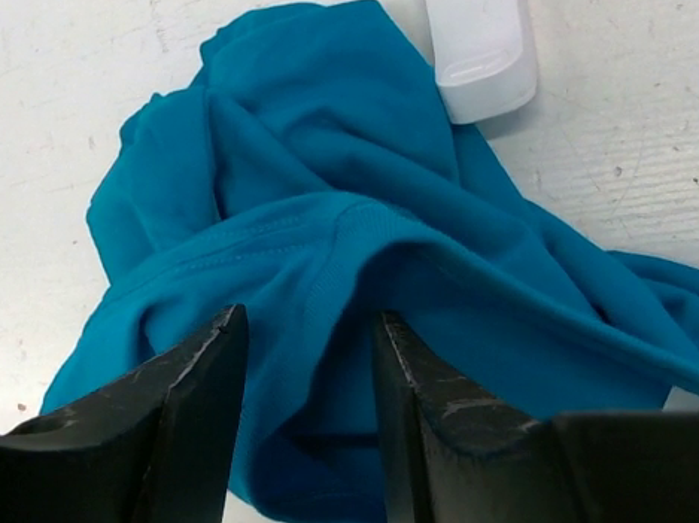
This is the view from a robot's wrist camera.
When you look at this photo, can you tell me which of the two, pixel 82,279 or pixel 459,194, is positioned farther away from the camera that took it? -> pixel 82,279
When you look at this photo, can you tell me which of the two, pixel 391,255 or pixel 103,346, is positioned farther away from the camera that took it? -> pixel 103,346
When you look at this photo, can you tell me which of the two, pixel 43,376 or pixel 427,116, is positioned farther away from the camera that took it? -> pixel 43,376
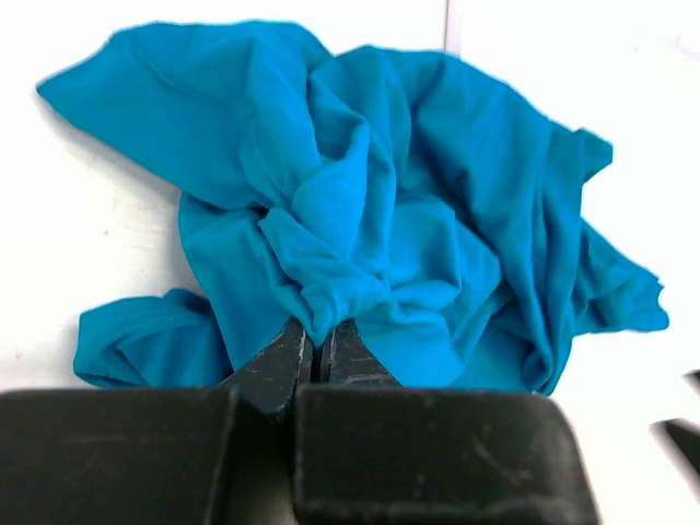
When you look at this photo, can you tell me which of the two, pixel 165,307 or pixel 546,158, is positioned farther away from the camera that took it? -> pixel 546,158
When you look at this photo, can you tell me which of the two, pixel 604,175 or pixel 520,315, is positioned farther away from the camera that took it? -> pixel 604,175
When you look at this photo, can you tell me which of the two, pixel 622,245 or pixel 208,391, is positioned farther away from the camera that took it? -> pixel 622,245
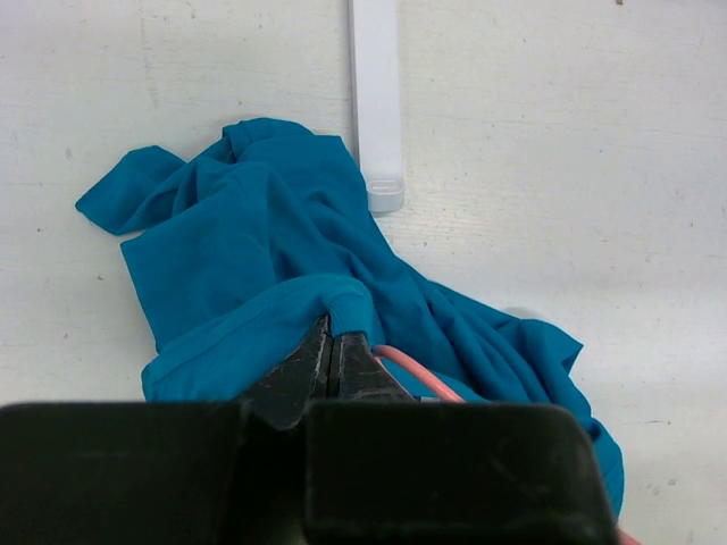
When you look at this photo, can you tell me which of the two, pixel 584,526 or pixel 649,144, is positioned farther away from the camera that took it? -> pixel 649,144
